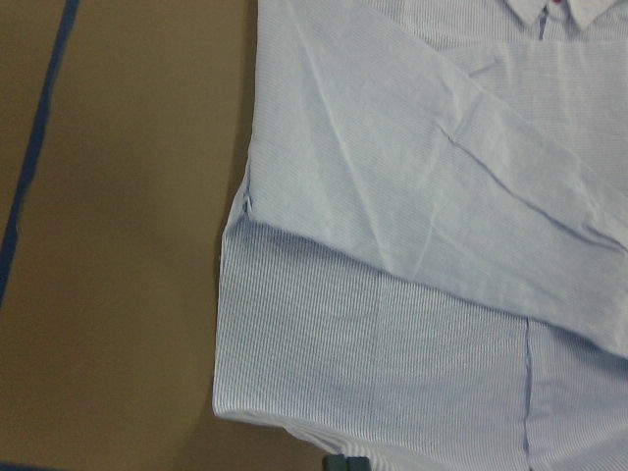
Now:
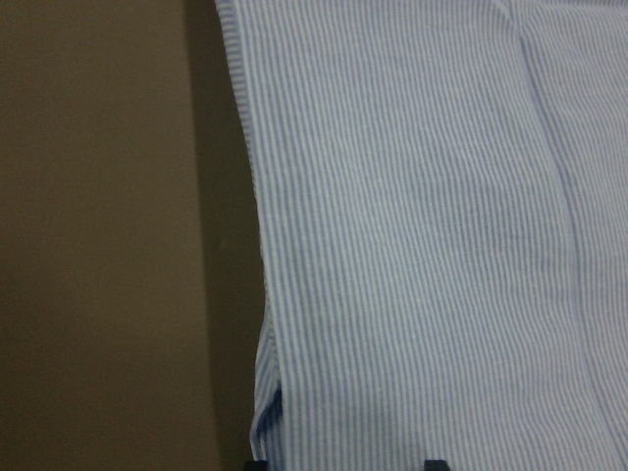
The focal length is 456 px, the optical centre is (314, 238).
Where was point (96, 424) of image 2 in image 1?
[160, 212]
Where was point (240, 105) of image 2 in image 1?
[255, 92]
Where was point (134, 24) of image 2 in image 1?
[218, 44]
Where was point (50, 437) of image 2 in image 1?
[141, 211]
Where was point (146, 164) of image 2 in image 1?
[208, 109]
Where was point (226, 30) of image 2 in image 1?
[257, 57]
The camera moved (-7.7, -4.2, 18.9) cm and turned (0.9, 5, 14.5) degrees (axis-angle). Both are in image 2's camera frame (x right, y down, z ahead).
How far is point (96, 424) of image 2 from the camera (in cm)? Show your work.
Match in image 1: (160, 212)
Lens distortion: small
Without the rotation = (160, 212) rotated by (-0.9, -5, -14.5) degrees = (114, 264)
Shift in y = 264 - 424 = -160 px
Pixels from centre = 264 - 238 = 26 px
Depth = (focal length · move down - pixels from centre · move ahead) / shift = (456 · (-4.2) - 26 · 18.9) / (-160) = (-1915.2 - 491.4) / (-160) = -2406.6 / (-160) = 15.0 cm
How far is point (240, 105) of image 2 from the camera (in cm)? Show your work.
Match in image 1: (255, 92)
Lens distortion: small
Without the rotation = (255, 92) rotated by (-0.9, -5, -14.5) degrees = (180, 122)
Shift in x = 180 - 240 = -60 px
Pixels from centre = 180 - 314 = -134 px
Depth = (focal length · move right - pixels from centre · move ahead) / shift = (456 · (-7.7) - (-134) · 18.9) / (-60) = (-3511.2 - (-2532.6)) / (-60) = -978.6 / (-60) = 16.3 cm
